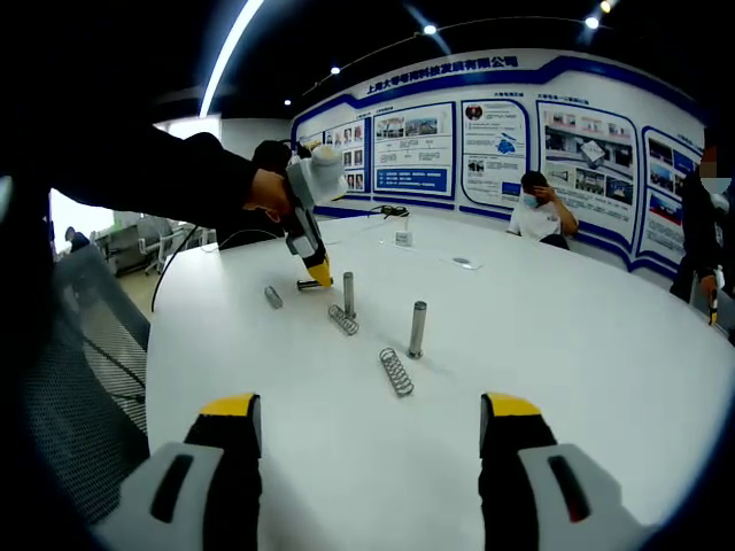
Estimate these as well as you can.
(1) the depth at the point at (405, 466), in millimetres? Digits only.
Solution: 123
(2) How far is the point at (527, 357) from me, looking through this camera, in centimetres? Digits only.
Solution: 21.5
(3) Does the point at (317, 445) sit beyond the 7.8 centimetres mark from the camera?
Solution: yes
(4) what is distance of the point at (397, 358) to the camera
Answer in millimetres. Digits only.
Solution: 213
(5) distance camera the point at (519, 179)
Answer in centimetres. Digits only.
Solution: 165.1
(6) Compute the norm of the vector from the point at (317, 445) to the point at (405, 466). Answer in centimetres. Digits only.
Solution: 6.1
